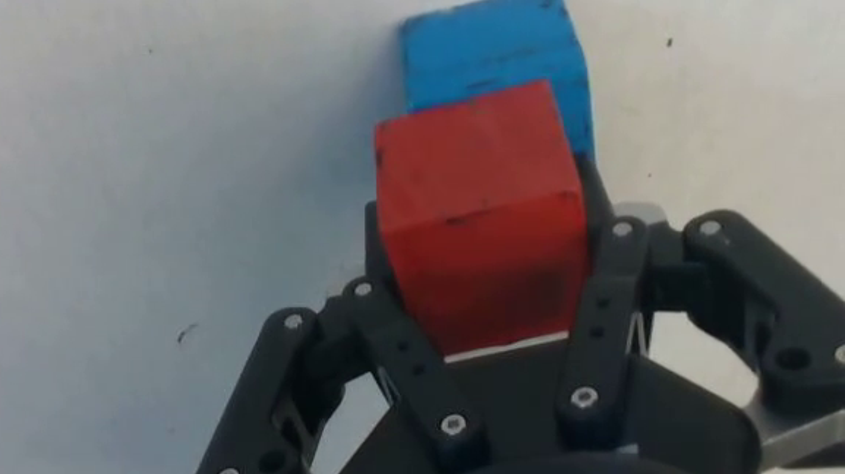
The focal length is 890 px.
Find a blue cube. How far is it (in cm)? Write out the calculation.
Location: (500, 54)
Edge pixels: (404, 87), (588, 70)
Apparent span = √((588 − 404)² + (87 − 70)²) = 185 px
Real span ≈ 5.0 cm
Distance = focal length × real span / apparent span = 890 × 5.0 / 185 = 24.1 cm
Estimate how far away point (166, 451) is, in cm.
44.0
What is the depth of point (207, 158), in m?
0.318
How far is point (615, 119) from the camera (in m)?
0.308
